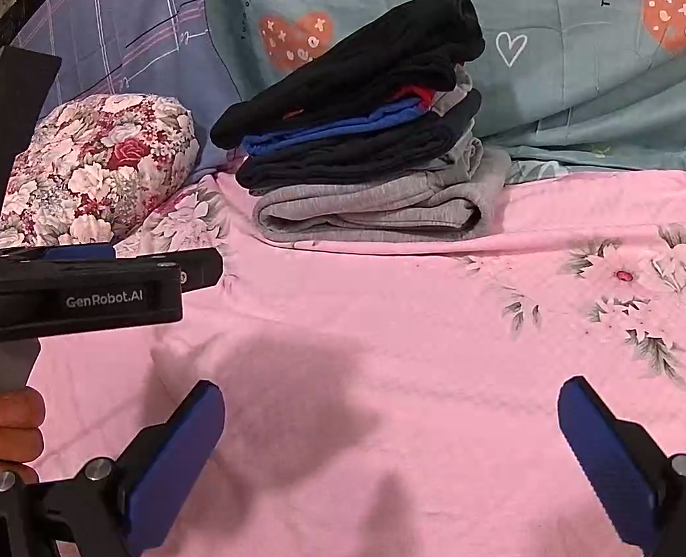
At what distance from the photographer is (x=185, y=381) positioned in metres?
0.29

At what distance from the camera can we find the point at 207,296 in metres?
0.39

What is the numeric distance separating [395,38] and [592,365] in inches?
12.01

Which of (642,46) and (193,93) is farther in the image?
(193,93)

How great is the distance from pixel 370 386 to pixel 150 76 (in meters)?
0.83

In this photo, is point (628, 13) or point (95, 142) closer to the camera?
point (628, 13)

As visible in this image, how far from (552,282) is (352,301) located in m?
0.17

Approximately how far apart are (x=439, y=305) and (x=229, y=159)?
480mm

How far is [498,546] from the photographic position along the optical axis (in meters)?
0.15

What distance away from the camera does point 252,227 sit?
478 mm

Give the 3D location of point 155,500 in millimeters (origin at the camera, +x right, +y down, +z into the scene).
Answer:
(-41, 47, 70)

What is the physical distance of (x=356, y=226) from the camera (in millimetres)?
403

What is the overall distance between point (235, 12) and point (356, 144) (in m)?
0.49

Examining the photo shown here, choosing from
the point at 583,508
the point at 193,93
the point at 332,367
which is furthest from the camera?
the point at 193,93

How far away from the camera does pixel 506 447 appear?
0.20 m

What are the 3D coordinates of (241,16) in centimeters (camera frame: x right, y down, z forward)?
(-20.1, -47.4, 61.2)

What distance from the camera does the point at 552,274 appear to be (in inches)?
12.33

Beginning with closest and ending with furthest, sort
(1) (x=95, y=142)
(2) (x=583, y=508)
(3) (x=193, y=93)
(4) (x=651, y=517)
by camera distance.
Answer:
(4) (x=651, y=517), (2) (x=583, y=508), (1) (x=95, y=142), (3) (x=193, y=93)

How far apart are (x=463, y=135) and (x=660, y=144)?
1.092 ft

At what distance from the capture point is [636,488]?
0.06m

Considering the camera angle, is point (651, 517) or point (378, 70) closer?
point (651, 517)

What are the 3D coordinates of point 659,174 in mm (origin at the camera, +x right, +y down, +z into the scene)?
(382, -128, 370)

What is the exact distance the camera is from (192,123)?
67.0 centimetres
